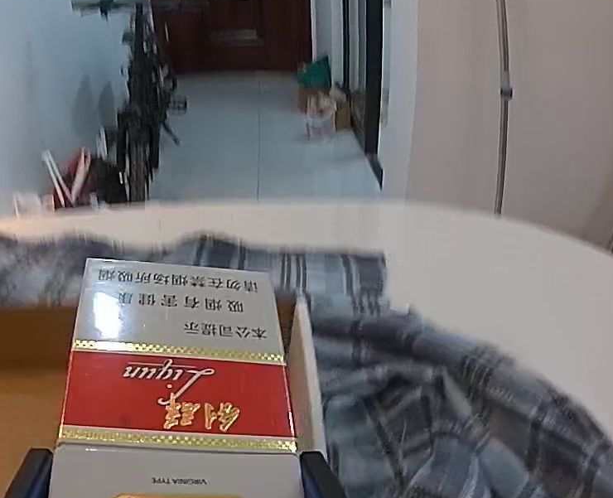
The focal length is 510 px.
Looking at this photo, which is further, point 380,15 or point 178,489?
point 380,15

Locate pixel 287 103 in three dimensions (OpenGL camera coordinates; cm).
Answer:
(-8.7, 96.3, -329.2)

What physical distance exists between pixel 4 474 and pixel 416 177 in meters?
1.410

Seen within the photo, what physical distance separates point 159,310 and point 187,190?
82.48 inches

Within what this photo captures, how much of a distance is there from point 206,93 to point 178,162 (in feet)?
4.405

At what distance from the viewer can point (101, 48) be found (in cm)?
241.7

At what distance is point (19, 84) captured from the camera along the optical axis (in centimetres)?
152.5

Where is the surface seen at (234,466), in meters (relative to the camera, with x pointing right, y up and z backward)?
(-0.014, -0.047, -0.103)

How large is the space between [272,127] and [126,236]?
260.9cm

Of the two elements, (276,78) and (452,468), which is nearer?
(452,468)

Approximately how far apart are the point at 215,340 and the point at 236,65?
403.3 cm

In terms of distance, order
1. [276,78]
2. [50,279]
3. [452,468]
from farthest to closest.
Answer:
[276,78] > [50,279] > [452,468]

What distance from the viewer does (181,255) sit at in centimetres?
32.6

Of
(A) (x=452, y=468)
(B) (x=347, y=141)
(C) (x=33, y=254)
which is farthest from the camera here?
(B) (x=347, y=141)

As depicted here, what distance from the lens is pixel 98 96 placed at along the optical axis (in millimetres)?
2382

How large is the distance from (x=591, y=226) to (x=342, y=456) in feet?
5.464

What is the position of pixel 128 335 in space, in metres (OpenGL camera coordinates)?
(-0.044, -0.021, -0.120)

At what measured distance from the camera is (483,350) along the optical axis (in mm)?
233

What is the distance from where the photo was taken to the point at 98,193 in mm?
1555

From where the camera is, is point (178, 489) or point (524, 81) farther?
point (524, 81)

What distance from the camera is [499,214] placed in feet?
4.839

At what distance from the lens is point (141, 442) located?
0.100 m

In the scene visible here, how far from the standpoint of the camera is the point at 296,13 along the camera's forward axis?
12.120 ft
